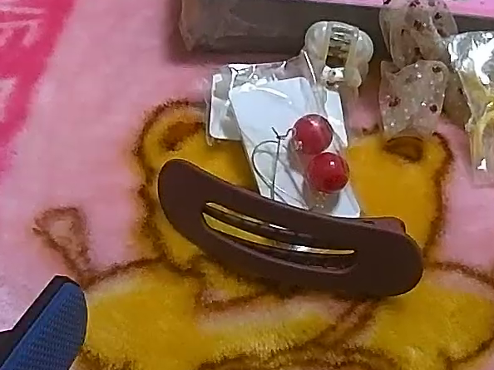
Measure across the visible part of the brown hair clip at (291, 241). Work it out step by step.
True span ~ 10.7 cm
Edge pixels: (159, 205), (418, 277)
Apparent span = sqrt((418 - 159)**2 + (277 - 205)**2) = 269 px
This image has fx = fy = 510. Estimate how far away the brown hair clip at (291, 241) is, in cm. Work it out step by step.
Depth = focal length * true span / apparent span = 510 * 10.7 / 269 = 20.3 cm
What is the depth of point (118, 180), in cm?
21.7
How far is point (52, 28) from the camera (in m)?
0.281
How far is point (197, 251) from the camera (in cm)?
20.0
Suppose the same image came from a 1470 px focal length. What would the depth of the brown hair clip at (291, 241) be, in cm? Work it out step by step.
Depth = focal length * true span / apparent span = 1470 * 10.7 / 269 = 58.5 cm
